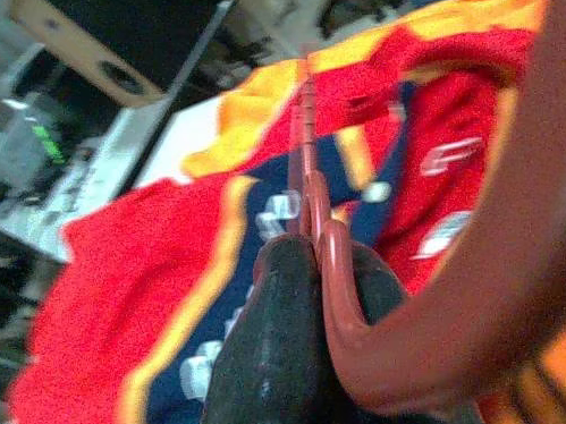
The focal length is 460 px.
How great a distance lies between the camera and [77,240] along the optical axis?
0.520 metres

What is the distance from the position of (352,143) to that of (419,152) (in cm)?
7.4

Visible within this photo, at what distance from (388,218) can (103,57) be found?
89.7cm

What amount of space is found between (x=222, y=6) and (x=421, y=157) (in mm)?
940

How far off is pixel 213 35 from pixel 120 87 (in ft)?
0.832

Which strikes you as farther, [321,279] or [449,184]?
[449,184]

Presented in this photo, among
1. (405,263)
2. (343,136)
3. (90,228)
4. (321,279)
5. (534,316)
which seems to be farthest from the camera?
(90,228)

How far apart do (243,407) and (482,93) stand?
0.950ft

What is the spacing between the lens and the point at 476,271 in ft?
0.149

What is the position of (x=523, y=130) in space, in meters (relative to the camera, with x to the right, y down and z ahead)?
(0.024, -0.008, 0.046)

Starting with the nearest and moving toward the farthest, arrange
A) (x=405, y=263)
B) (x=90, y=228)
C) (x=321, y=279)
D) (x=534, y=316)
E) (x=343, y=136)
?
(x=534, y=316) < (x=321, y=279) < (x=405, y=263) < (x=343, y=136) < (x=90, y=228)

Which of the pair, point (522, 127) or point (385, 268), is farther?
point (385, 268)

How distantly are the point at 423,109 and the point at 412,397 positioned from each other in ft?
0.903

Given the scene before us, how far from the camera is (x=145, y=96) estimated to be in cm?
105.7

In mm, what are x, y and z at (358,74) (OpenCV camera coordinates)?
(65, -118, 389)

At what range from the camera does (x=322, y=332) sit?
64 mm

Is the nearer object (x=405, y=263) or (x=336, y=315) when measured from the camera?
(x=336, y=315)

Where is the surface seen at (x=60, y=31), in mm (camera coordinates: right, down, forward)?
(-473, -385, 961)

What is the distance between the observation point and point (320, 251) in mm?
77

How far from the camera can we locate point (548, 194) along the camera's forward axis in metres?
0.044

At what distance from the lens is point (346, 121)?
0.371 metres

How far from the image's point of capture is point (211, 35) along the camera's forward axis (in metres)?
1.051

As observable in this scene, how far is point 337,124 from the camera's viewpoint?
0.385 m
